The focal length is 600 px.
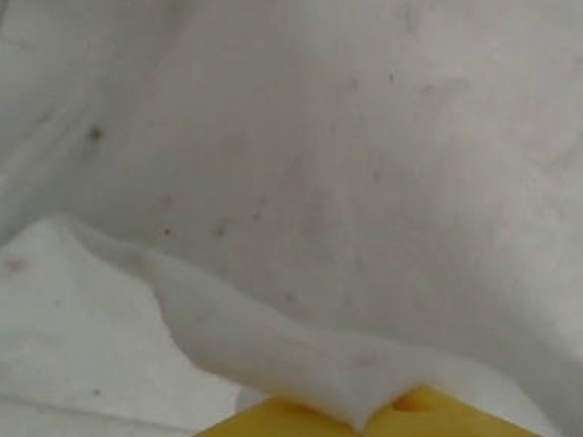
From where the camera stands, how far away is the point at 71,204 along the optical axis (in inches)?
6.85

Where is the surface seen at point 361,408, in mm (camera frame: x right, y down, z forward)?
(9, 24, 79)

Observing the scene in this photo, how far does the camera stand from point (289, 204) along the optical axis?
0.629 ft

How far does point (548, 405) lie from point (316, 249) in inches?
4.78

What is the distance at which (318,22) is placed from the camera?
0.605 ft

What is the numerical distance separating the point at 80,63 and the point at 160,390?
0.098 metres

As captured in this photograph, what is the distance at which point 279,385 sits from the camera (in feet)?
0.294

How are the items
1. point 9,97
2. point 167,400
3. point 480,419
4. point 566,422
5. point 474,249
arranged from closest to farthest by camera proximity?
point 480,419 < point 9,97 < point 167,400 < point 474,249 < point 566,422

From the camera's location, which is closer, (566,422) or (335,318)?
(335,318)

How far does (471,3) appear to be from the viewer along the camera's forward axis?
0.649 feet

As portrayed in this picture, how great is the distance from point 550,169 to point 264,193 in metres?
0.110

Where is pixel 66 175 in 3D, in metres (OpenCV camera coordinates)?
(-0.061, -0.012, 0.172)

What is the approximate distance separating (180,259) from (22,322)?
45 mm

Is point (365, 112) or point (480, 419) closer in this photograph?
point (480, 419)

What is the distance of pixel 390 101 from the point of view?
196 mm

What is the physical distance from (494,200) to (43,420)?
16.1 centimetres

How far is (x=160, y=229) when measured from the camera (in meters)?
0.182

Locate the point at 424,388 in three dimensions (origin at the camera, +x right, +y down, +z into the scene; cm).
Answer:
(1.8, 2.3, 8.3)

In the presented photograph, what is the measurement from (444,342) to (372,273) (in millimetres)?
41

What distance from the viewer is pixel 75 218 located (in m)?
0.175

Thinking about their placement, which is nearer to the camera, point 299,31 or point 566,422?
point 299,31

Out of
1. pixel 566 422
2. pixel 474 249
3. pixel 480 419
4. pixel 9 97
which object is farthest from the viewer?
pixel 566 422

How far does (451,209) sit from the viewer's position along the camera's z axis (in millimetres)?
209
